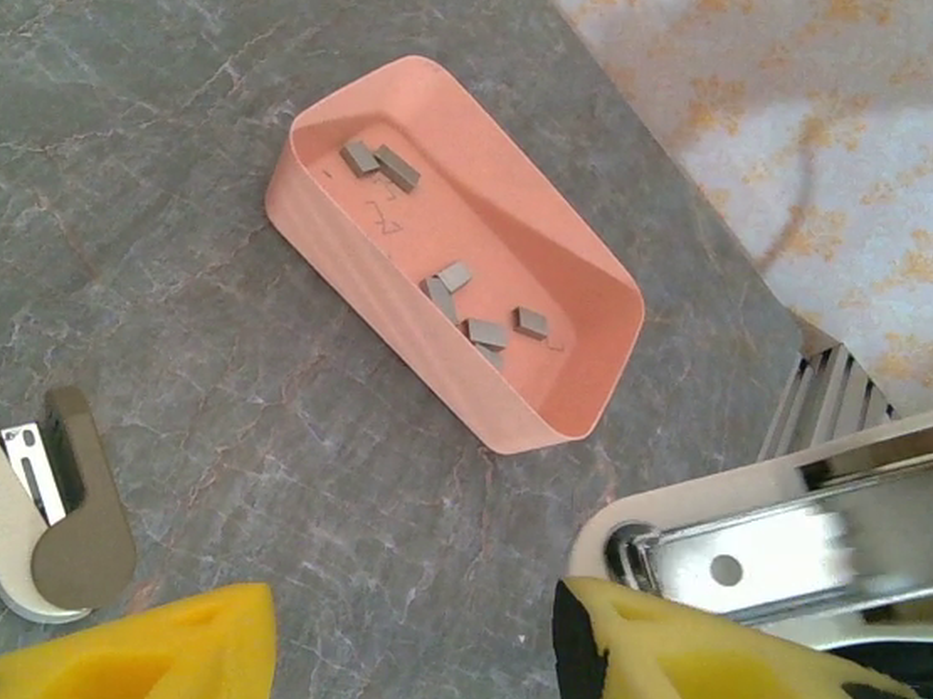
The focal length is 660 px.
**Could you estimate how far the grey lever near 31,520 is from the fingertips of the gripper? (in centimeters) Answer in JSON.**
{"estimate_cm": 13.0}

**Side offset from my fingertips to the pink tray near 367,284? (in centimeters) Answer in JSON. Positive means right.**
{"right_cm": -2.1}

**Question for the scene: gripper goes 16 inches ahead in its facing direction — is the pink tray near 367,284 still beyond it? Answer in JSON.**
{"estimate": false}

